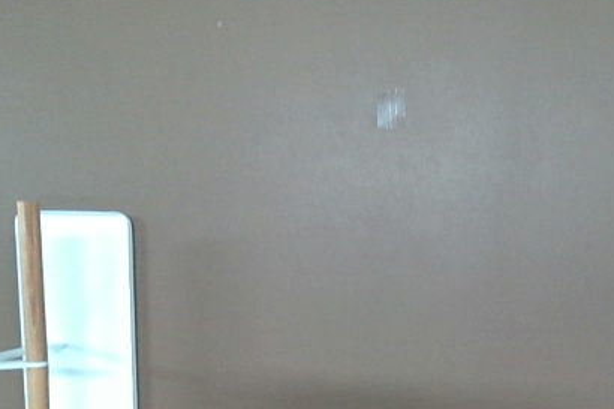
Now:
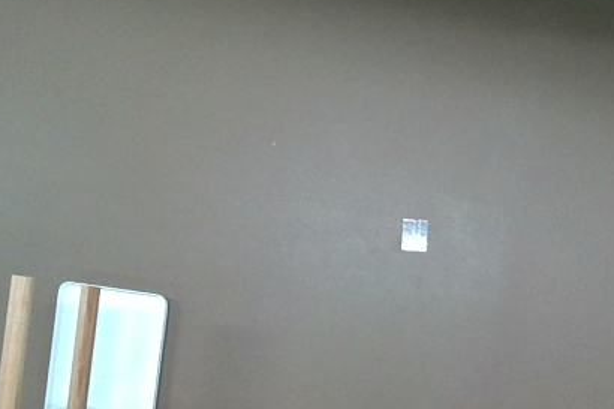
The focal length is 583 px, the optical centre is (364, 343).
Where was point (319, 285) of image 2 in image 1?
[291, 180]
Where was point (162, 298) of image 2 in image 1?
[124, 216]
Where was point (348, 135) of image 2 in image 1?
[301, 0]
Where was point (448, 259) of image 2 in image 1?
[432, 131]
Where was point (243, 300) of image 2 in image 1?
[210, 208]
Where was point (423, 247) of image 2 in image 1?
[401, 121]
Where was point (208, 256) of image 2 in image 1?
[166, 164]
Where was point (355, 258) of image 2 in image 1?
[327, 144]
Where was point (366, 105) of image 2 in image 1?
out of view
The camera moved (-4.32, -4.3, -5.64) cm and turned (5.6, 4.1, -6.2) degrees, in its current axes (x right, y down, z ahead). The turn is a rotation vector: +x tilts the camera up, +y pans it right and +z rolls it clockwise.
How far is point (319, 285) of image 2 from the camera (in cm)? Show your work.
Same point in image 1: (291, 180)
Lens distortion: small
With the camera's turn undone = (291, 180) rotated by (-5.6, -4.1, 6.2) degrees = (265, 230)
Shift in y = 230 - 285 = -55 px
Pixels from centre = 230 - 343 = -113 px
Depth = (focal length × move down - pixels from centre × move ahead) / shift = (583 × (-4.3) - (-113) × (-5.64)) / (-55) = (-2506.9 - 637.32) / (-55) = -3144.22 / (-55) = 57.2 cm
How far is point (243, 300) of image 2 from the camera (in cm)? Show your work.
Same point in image 1: (210, 208)
Lens distortion: small
With the camera's turn undone = (210, 208) rotated by (-5.6, -4.1, 6.2) degrees = (181, 247)
Shift in x = 181 - 243 = -62 px
Pixels from centre = 181 - 364 = -183 px
Depth = (focal length × move right - pixels from centre × move ahead) / shift = (583 × (-4.32) - (-183) × (-5.64)) / (-62) = (-2518.56 - 1032.12) / (-62) = -3550.68 / (-62) = 57.3 cm
